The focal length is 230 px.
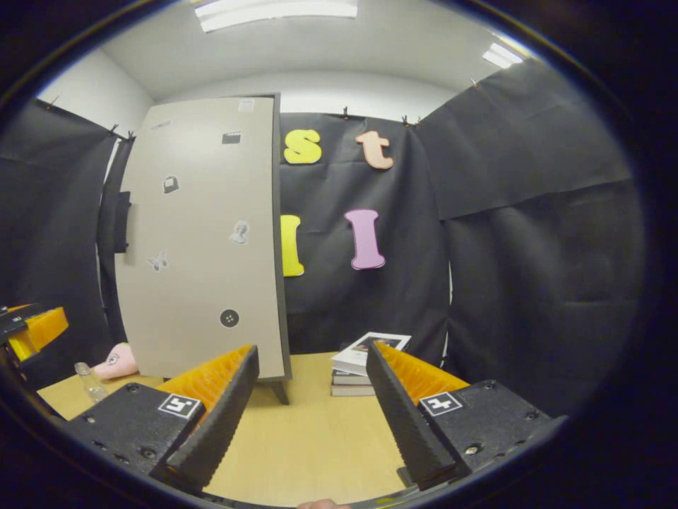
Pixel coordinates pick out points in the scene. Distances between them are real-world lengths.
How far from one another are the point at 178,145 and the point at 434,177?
1.00m

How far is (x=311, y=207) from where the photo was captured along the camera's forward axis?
0.87m

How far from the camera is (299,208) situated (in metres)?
0.86

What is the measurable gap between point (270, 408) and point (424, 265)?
2.666 ft

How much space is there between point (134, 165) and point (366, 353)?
0.74m

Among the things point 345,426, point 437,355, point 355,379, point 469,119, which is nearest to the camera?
point 345,426

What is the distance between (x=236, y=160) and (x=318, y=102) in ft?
3.11

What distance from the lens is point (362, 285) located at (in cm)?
86.1

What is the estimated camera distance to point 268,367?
0.37m

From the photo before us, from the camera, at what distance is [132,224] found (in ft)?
0.94

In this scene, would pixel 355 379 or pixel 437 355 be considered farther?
pixel 437 355

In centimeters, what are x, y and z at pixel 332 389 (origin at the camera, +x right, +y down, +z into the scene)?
(-0.4, 37.5, 46.0)

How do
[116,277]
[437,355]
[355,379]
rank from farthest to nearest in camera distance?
[437,355] > [355,379] > [116,277]

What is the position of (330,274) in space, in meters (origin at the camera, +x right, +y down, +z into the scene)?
(-0.032, 0.086, 0.840)

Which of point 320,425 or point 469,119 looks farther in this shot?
point 469,119

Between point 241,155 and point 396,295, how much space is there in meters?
0.78

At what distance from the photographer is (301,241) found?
84.1cm

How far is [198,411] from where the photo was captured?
52 millimetres

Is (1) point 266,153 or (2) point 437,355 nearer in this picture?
(1) point 266,153

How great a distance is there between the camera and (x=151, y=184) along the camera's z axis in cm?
30.2

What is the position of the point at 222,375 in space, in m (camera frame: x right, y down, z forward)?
(-0.059, 0.073, 0.090)

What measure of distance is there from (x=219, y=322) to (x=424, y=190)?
976 millimetres

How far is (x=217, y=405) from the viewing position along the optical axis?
64 mm
